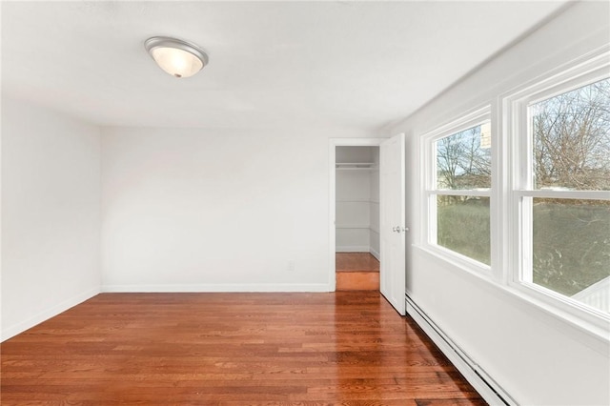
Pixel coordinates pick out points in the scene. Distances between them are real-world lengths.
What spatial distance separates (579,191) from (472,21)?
1000 mm

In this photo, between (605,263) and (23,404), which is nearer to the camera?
(605,263)

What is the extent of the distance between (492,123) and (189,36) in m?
1.97

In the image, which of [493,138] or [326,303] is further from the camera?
[326,303]

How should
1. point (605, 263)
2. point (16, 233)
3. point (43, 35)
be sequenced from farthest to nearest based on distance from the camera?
1. point (16, 233)
2. point (43, 35)
3. point (605, 263)

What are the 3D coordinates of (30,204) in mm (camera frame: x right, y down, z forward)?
(-2774, 14, 2715)

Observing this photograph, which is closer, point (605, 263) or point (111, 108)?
point (605, 263)

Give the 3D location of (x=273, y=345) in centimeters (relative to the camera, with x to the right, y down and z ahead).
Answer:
(-29, 127, 240)

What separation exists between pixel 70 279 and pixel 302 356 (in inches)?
117

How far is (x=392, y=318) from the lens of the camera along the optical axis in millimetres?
2918

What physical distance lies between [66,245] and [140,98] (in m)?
2.01

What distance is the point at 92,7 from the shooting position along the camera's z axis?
1.29 meters

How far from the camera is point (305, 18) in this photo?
1354mm

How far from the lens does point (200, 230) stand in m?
3.70

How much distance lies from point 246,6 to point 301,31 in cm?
33

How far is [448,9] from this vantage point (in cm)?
128

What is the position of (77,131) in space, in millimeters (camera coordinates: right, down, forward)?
(-2763, -875, 3260)

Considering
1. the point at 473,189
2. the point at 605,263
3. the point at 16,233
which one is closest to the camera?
the point at 605,263

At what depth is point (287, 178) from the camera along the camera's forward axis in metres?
3.72

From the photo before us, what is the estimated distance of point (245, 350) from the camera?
2.33 metres

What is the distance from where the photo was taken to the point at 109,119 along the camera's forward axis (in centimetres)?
328

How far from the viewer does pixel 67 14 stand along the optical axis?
1.34m

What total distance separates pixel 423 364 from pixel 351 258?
104 inches
